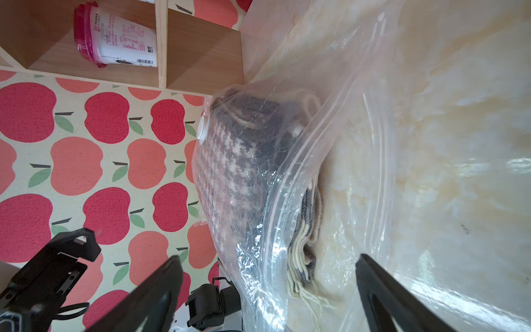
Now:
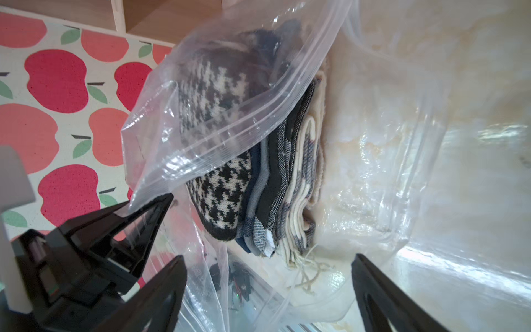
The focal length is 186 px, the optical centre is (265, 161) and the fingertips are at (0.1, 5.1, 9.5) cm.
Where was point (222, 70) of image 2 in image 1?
[239, 140]
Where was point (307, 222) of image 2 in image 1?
[308, 256]
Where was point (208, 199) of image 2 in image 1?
[224, 233]
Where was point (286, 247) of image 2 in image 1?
[289, 278]
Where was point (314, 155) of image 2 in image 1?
[312, 201]
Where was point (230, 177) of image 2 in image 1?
[242, 216]
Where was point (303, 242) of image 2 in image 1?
[305, 275]
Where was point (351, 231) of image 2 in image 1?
[345, 269]
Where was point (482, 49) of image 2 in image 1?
[430, 137]
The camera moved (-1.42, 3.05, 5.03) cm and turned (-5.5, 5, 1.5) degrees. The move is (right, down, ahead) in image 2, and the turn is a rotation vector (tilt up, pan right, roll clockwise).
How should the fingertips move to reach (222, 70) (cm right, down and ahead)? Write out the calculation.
Same point in image 1: (239, 140)
Lens distortion: small, but non-square pixels can throw off triangulation
Estimated depth ≈ 16.9 cm
Right of the camera ≈ -3.9 cm
Down from the camera ≈ -7.7 cm
Offset = (right, down, depth) − fingertips = (-3.9, -7.7, 16.9) − (0.1, 5.1, 9.5) = (-4.0, -12.8, 7.4) cm
If I closed now, would that point be between the fingertips? no
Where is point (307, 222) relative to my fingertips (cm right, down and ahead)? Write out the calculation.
Same point in image 1: (308, 256)
Lens distortion: small
Without the rotation = (308, 256) rotated by (5.5, -5, -1.5) degrees = (292, 232)
Disparity in x = 292 − 307 = -15 px
Pixels from centre = 292 − 265 = 27 px
Depth = (focal length × move right − pixels from centre × move ahead) / disparity = (186 × (-1.42) − 27 × 5.03) / (-15) = (-264.12 − 135.81) / (-15) = -399.93 / (-15) = 26.7 cm
Right of the camera ≈ 6.0 cm
Down from the camera ≈ 8.1 cm
Offset = (right, down, depth) − fingertips = (6.0, 8.1, 26.7) − (0.1, 5.1, 9.5) = (5.9, 3.0, 17.2) cm
If I closed now, would that point be between the fingertips? no
